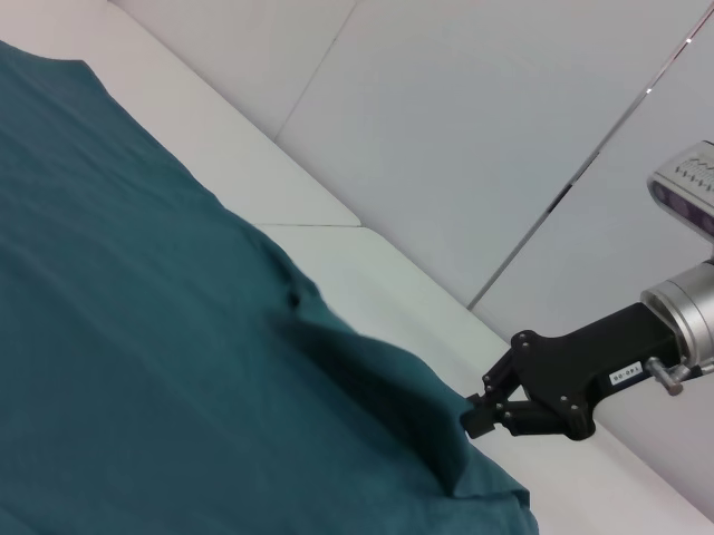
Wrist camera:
Estimate the camera's range to the raised fabric near (379, 378). Report lengths in cm. Roughly is fine. -> ~51 cm.
Estimate the camera's range to the point at (672, 38). Report lengths in cm. Roughly is fine. -> ~75 cm.
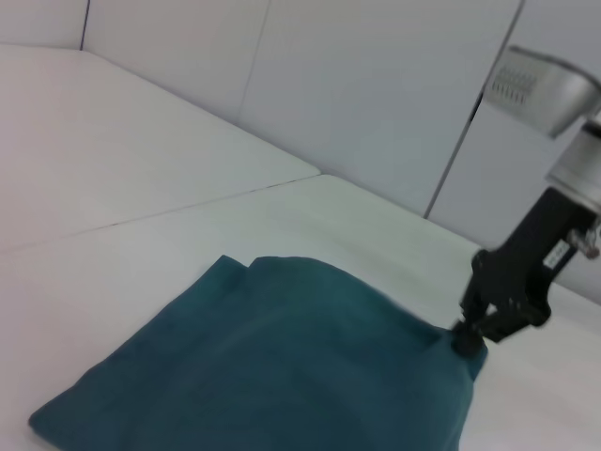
Estimate the camera's range to the point at (351, 166). Report lengths in cm. Roughly is fine. -> ~93 cm.
Estimate the camera's range to the point at (116, 192). Report lengths in cm. Roughly is fine. -> ~63 cm.
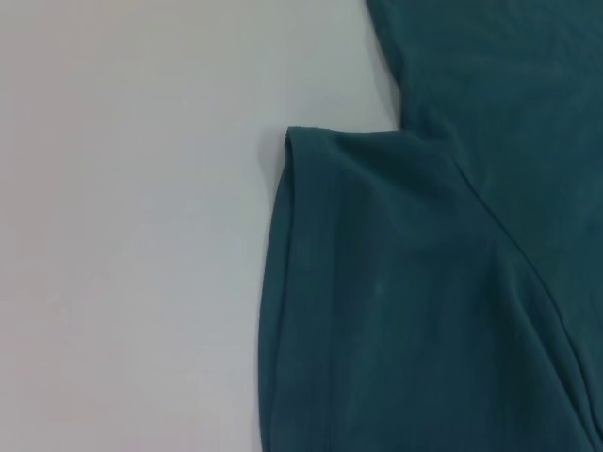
Estimate the camera's range to the point at (569, 94). Report lengths in cm. Roughly is fine. -> ~34 cm.
Estimate the camera's range to the shirt near (424, 311). Report lengths in cm. Roughly is fine. -> ~24 cm.
